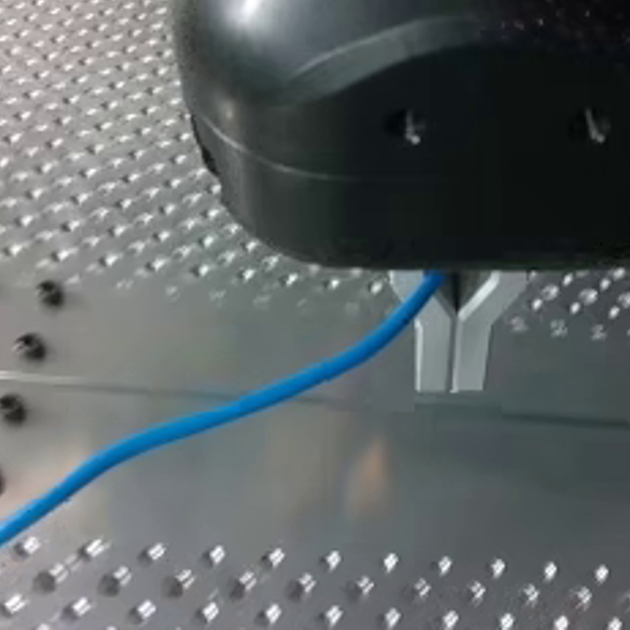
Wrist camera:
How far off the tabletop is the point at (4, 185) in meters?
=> About 0.000m.
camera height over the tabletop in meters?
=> About 0.263m.
